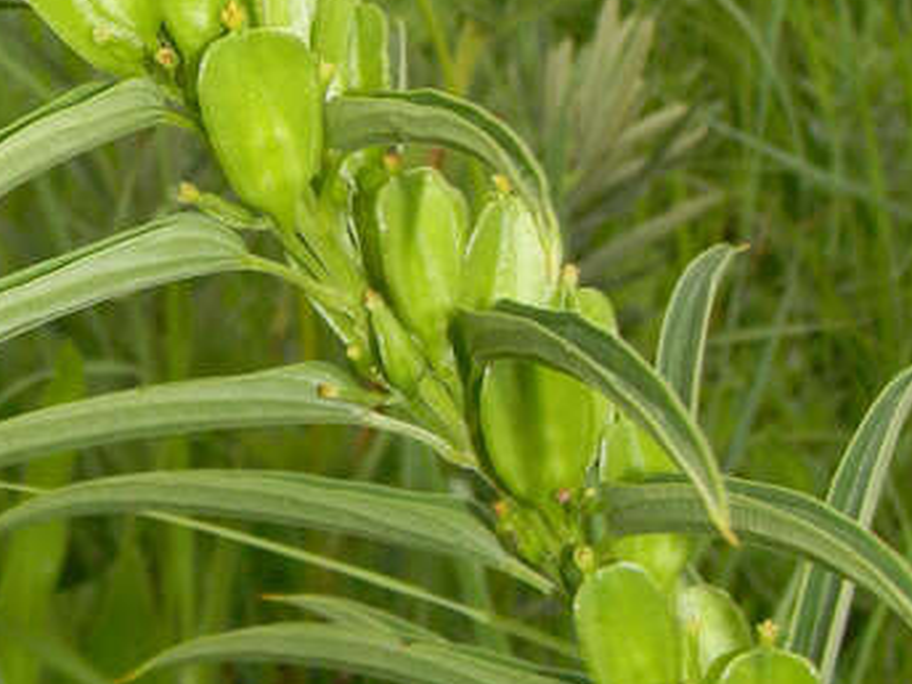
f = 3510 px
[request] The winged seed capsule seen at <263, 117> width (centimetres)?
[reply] 1.0 centimeters
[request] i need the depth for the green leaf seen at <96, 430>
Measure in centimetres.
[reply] 31.2 centimeters
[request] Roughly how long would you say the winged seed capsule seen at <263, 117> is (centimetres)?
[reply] 1.8 centimeters
